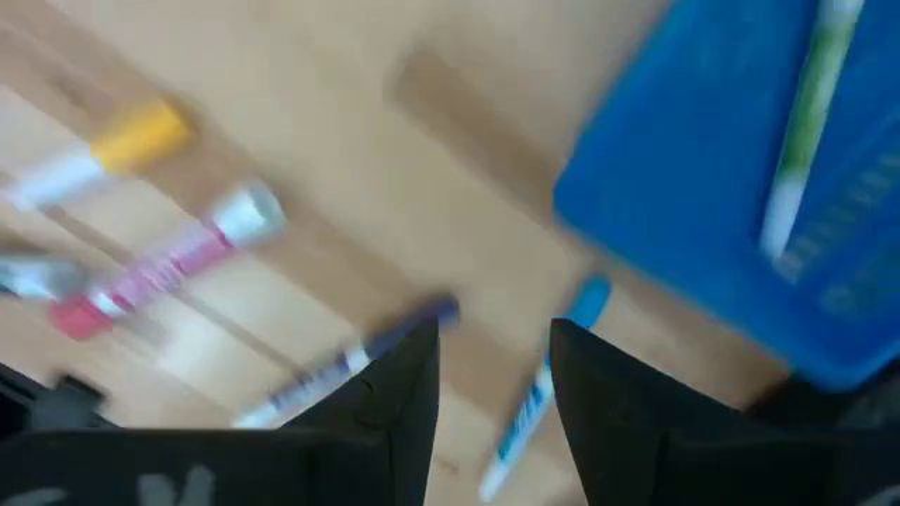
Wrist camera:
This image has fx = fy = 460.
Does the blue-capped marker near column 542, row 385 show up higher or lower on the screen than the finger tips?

lower

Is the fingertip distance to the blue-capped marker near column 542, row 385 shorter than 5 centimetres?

no

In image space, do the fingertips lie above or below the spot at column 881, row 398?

above

